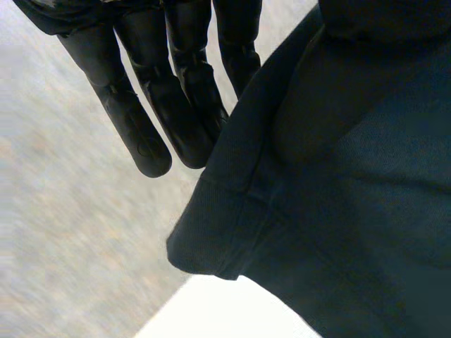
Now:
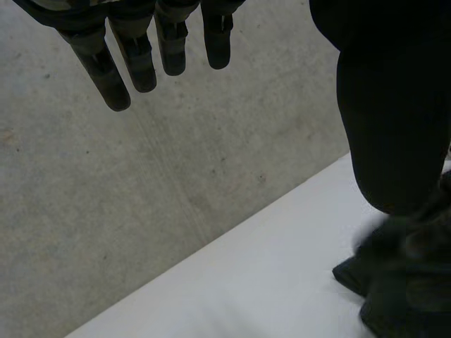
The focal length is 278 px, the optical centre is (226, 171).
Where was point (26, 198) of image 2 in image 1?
[77, 200]
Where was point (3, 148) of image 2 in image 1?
[40, 155]
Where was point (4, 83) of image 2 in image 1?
[19, 86]
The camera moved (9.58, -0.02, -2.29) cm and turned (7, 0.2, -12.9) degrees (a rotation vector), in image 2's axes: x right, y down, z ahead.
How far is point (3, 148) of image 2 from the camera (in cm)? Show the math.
Same point in image 1: (40, 155)
Lens distortion: small
Corrected for the turn = (40, 155) rotated by (-7, -0.2, 12.9) degrees = (45, 148)
Shift in x = 45 - 3 = 42 px
Pixels from centre = 45 - 226 = -181 px
Depth = (focal length * move right - pixels from centre * move ahead) / shift = (278 * 9.58 - (-181) * (-2.29)) / 42 = (2663.24 - 414.49) / 42 = 2248.75 / 42 = 53.5 cm
